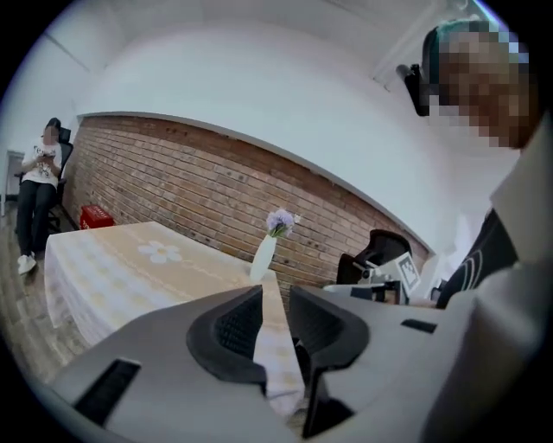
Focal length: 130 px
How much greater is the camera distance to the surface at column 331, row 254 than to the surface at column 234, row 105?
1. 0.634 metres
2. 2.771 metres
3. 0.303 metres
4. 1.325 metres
3.
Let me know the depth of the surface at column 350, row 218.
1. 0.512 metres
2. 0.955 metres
2.
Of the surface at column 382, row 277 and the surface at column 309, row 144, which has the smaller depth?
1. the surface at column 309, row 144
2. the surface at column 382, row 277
2.
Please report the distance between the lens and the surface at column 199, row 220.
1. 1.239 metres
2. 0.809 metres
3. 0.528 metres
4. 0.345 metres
2.
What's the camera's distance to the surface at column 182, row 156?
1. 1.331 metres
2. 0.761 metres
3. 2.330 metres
2.
